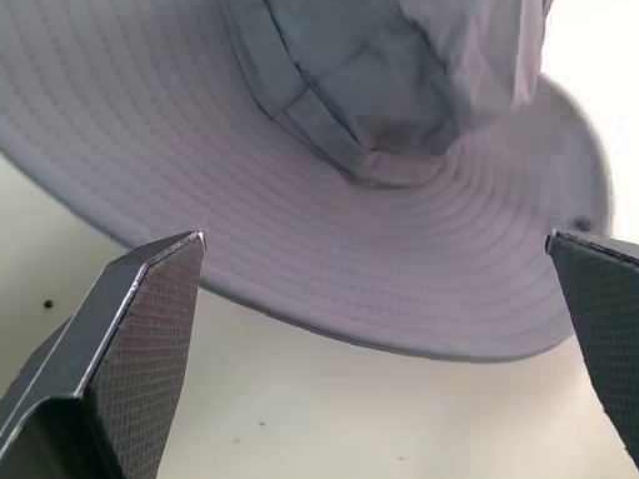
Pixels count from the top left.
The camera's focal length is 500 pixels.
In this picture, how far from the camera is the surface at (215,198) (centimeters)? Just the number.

15

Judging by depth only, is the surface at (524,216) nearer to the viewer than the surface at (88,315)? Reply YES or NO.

NO.

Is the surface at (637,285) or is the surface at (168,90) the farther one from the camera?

surface at (168,90)

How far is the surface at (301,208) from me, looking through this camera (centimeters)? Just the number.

17

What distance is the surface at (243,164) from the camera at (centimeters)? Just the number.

16

